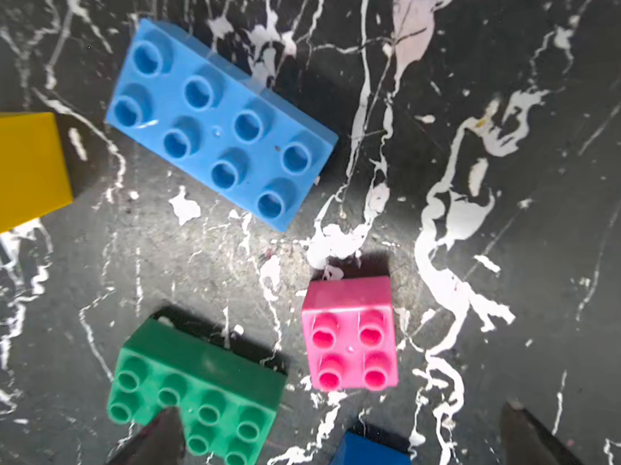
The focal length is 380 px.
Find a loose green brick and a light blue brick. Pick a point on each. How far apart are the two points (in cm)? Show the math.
Loose green brick: pixel (199, 383), depth ≈ 14.6 cm
Light blue brick: pixel (223, 123), depth ≈ 11.4 cm
Difference in the image plane ≈ 8.8 cm
Depth difference = 14.6 - 11.4 = 3.2 cm
Total distance = √(difference in the image plane² + depth difference²) = √(8.8² + 3.2²) = 9.4 cm
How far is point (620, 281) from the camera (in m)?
0.139
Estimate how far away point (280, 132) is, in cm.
11.4
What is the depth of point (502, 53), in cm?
11.9
